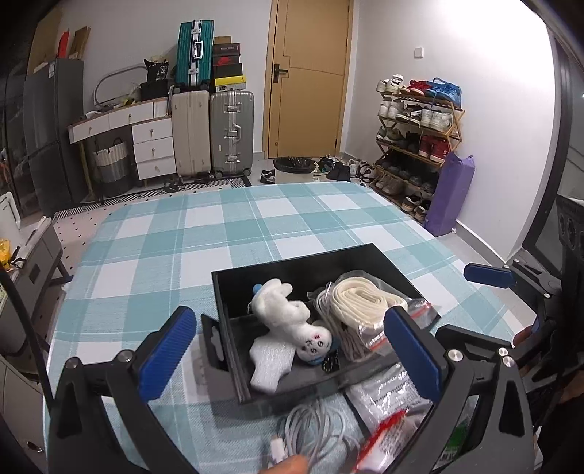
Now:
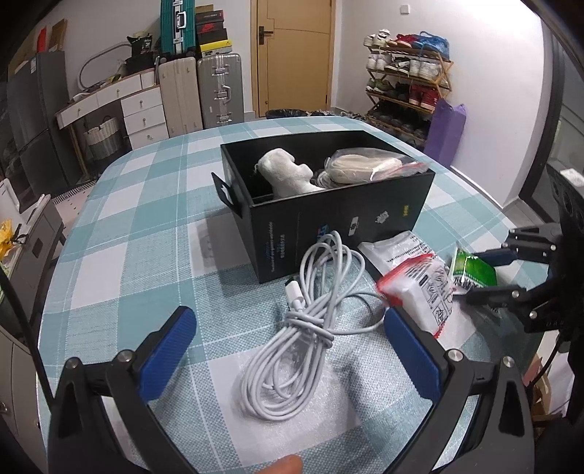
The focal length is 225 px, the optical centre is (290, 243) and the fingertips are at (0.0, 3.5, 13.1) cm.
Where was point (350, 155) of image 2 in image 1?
[353, 283]
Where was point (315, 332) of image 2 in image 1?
out of view
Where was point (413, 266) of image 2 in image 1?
[388, 433]
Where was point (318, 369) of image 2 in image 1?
out of view
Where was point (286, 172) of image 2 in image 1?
[281, 317]
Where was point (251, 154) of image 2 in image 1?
[246, 282]
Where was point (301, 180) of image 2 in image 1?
[297, 324]
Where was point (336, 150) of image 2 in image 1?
[339, 275]
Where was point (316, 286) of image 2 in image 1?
[300, 438]
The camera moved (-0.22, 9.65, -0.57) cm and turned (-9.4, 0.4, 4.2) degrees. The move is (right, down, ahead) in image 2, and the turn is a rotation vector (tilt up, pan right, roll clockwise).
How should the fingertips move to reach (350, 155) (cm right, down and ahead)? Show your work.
In image 1: (353, 283)
Lens distortion: too large to triangulate
Depth: about 21.8 cm
Right of the camera: about 6.4 cm
Down from the camera: about -9.3 cm
From the fingertips = (right, down, depth) - fingertips = (6.4, -9.3, 21.8) - (0.0, 3.5, 13.1) = (6.4, -12.8, 8.7) cm
Would closing now pinch that exact spot? no
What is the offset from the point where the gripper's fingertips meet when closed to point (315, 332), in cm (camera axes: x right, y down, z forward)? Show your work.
In image 1: out of view, so can't triangulate
Depth: about 11.7 cm
Right of the camera: about 1.4 cm
Down from the camera: about 4.9 cm
From the fingertips = (right, down, depth) - fingertips = (1.4, 4.9, 11.7) - (0.0, 3.5, 13.1) = (1.4, 1.4, -1.4) cm
Would closing now pinch that exact spot? maybe
